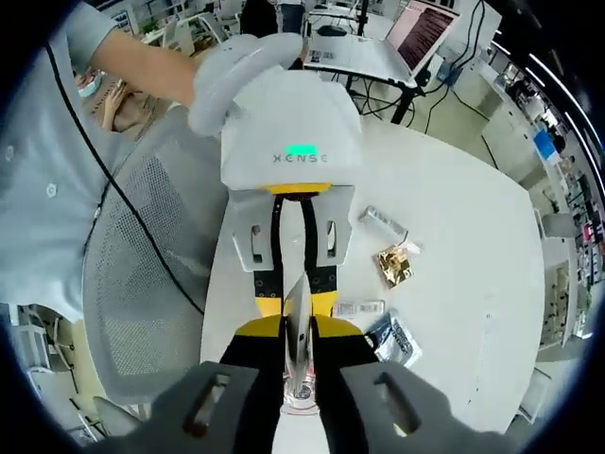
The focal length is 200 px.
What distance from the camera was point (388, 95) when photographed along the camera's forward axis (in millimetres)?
1502

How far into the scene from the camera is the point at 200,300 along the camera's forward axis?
11.28 inches

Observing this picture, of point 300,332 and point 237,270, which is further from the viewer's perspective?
point 237,270

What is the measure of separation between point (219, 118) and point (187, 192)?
0.825 feet

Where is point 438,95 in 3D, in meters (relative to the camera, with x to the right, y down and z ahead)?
(1.926, -1.844, 1.816)

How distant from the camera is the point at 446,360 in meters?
0.24

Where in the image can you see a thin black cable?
(124, 199)

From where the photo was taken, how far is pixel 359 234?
32.1 centimetres

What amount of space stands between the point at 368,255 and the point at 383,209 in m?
0.09

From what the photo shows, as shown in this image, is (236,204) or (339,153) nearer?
(339,153)

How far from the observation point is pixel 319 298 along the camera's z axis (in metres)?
0.15

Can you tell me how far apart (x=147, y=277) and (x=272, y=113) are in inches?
11.21

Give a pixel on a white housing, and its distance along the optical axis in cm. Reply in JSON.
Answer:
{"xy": [293, 123], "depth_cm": 6.1}

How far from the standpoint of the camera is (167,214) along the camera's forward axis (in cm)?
24.4

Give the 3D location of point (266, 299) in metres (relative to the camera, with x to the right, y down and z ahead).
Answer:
(-0.026, 0.055, 0.142)

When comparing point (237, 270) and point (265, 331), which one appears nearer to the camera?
point (265, 331)

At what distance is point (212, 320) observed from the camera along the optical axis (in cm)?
26.1

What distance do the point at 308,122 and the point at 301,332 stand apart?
0.321 ft

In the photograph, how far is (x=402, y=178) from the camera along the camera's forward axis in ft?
1.21

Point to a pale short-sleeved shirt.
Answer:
[43,161]
